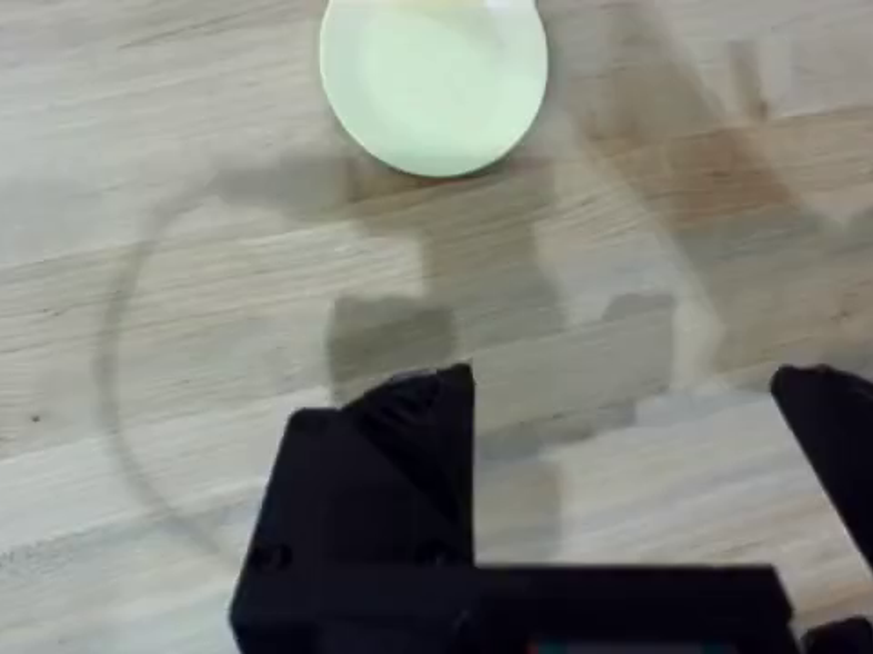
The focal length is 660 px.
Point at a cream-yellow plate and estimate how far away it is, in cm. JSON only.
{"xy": [431, 82], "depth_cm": 33.7}
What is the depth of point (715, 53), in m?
0.361
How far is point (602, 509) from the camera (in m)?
0.390
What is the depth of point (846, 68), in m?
0.374
